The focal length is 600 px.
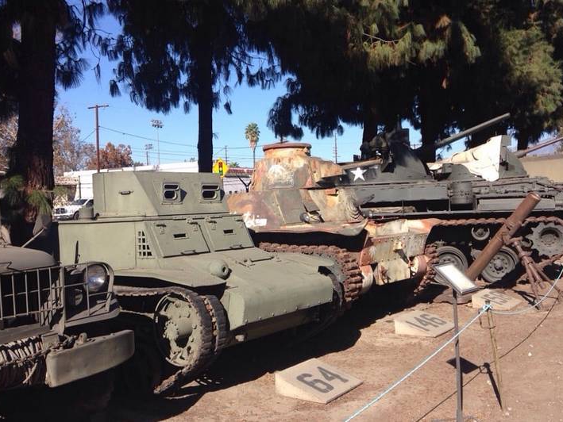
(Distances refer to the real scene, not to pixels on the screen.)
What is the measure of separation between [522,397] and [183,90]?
31.2 ft

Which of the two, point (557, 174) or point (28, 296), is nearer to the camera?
point (28, 296)

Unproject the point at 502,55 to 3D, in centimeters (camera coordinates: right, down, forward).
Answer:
(568, -399, 1533)

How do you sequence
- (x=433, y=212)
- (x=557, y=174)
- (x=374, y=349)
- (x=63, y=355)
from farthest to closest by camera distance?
(x=557, y=174), (x=433, y=212), (x=374, y=349), (x=63, y=355)

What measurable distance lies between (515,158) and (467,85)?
4.63m

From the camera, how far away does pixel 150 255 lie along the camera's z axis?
19.4ft

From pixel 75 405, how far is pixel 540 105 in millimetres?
15784

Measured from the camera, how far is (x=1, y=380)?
3.73 m

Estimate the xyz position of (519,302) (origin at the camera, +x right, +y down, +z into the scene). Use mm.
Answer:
(3727, 1435, 9315)

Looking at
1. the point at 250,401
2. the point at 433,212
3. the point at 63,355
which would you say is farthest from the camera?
the point at 433,212

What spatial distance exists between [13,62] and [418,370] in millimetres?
6401

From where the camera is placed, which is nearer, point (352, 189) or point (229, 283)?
point (229, 283)

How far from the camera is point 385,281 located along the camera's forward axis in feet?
27.4

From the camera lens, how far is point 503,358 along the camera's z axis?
6437 millimetres

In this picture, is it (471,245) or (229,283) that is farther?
(471,245)

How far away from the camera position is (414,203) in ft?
35.6

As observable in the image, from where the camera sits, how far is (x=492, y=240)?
8.62 meters

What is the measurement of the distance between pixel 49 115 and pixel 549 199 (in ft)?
27.2

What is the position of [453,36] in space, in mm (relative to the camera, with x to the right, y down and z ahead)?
(3995, -4078, 13883)

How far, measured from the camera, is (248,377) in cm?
621

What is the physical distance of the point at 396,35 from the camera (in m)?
13.6

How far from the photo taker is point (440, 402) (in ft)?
17.0

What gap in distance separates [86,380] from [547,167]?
18805 millimetres
